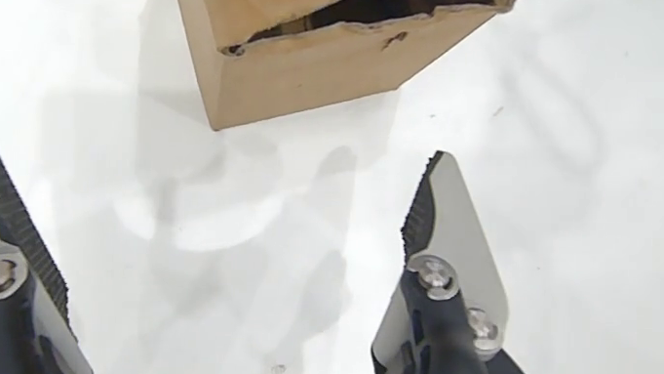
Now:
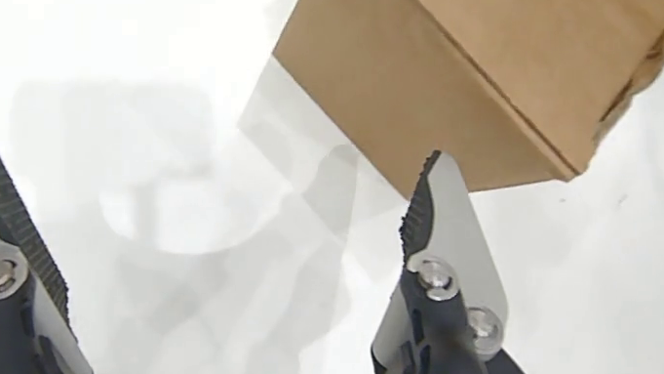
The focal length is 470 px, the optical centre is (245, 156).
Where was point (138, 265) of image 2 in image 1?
hidden
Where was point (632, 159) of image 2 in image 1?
[507, 72]
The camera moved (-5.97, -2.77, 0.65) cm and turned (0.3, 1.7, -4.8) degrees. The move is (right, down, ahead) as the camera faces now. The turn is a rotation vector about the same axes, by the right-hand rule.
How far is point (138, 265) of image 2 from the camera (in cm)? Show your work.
In image 1: hidden, so can't triangulate
Depth ≈ 16.4 cm
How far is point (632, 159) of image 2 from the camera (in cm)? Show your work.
In image 1: (507, 72)
Lens distortion: too large to triangulate
Depth ≈ 20.1 cm
